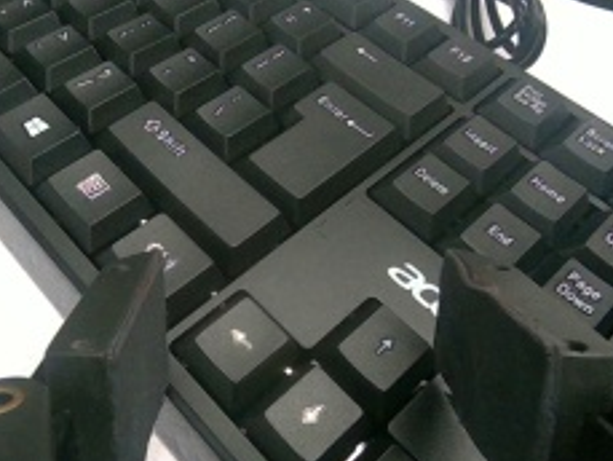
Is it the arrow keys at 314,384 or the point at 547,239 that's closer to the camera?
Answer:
The arrow keys at 314,384.
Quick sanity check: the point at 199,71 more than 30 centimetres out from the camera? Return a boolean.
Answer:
False
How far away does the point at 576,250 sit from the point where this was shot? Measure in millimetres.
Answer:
Approximately 130 millimetres.
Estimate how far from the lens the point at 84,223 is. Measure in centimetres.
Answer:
Approximately 11.9 centimetres.
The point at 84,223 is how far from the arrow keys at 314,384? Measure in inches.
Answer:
Approximately 2.3 inches.
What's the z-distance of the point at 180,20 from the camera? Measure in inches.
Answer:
Approximately 6.3 inches.
